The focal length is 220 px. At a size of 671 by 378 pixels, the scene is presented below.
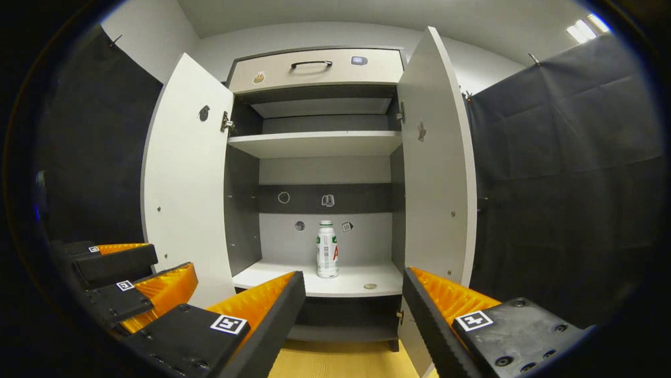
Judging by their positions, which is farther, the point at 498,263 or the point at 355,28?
the point at 355,28

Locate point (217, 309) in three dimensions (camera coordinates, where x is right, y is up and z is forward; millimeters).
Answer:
(-65, -75, 85)

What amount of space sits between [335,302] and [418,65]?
94.7 centimetres

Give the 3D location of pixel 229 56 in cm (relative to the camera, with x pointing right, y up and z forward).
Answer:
(-122.0, 163.4, 170.5)

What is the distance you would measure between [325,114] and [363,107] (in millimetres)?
156

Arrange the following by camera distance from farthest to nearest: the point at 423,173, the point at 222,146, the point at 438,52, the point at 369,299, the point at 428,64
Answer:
the point at 369,299 → the point at 222,146 → the point at 423,173 → the point at 428,64 → the point at 438,52

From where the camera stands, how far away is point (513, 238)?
0.83 m

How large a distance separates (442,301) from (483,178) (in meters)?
1.31

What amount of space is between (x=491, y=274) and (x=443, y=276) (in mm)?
1113

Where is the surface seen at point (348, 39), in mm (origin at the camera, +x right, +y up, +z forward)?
(108, 1853, 1793)

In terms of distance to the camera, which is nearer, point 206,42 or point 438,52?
point 438,52

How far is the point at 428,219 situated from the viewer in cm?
36.6

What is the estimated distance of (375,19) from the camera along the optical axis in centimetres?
166.8

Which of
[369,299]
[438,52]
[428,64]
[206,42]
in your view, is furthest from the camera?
[206,42]

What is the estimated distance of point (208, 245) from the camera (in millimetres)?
422

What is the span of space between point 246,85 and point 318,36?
2053 mm

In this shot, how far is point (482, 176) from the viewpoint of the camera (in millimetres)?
1088

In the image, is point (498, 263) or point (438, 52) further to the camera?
point (498, 263)

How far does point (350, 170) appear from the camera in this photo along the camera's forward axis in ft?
2.38

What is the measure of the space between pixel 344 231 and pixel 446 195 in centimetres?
47.5

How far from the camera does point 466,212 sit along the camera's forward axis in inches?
9.19

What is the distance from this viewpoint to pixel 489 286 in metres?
0.94

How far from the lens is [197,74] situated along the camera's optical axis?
0.33m
